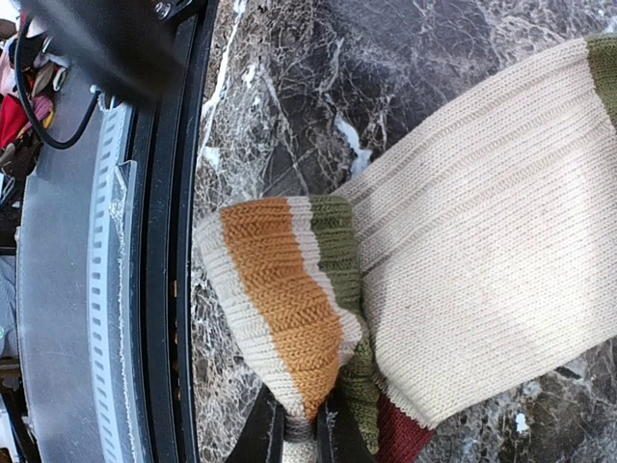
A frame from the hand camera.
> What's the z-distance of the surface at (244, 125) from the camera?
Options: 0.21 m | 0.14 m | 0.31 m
0.14 m
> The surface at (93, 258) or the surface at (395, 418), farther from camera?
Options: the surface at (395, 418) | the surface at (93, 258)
the surface at (93, 258)
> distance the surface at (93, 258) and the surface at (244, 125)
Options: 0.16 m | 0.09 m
0.16 m
